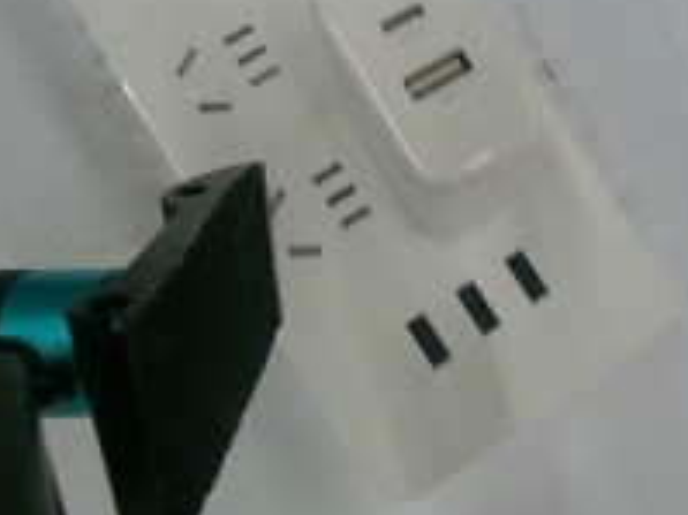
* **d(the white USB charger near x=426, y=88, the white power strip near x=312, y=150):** 3.2 cm.
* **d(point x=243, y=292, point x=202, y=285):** 1.4 cm.
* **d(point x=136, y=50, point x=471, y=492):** 14.1 cm.
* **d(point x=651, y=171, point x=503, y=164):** 5.6 cm.
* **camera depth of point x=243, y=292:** 10.7 cm.
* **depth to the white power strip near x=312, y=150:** 18.6 cm.
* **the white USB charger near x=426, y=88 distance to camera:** 18.5 cm.
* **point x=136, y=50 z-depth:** 19.5 cm.
